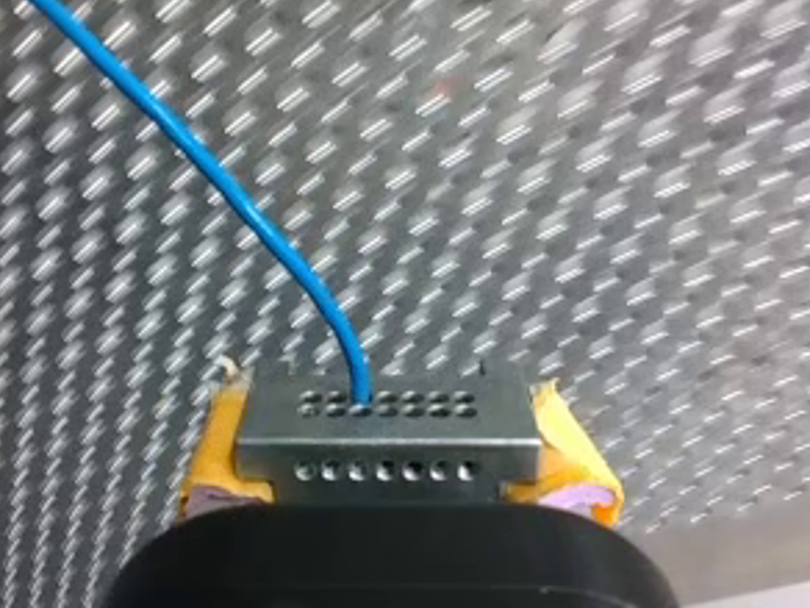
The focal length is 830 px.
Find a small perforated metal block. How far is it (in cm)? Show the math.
Position in the image: (431, 445)
Opposite edges: (239, 433), (536, 433)
Size in the image = 536 - 239 = 297 px
Actual size: about 3.9 cm
Distance from the camera = focal length * actual size / size in the image = 830 * 3.9 / 297 = 10.9 cm
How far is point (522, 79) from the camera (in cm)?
26.0
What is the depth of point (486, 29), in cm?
25.1
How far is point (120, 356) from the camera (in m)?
0.346
